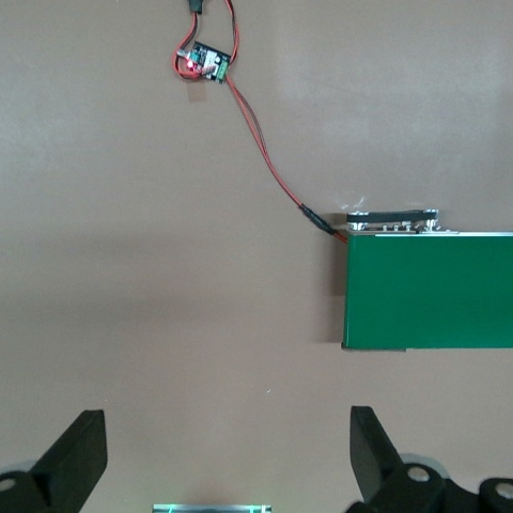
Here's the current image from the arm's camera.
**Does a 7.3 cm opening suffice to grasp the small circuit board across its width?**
Yes.

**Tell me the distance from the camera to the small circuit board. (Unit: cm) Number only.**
51

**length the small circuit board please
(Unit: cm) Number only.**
5

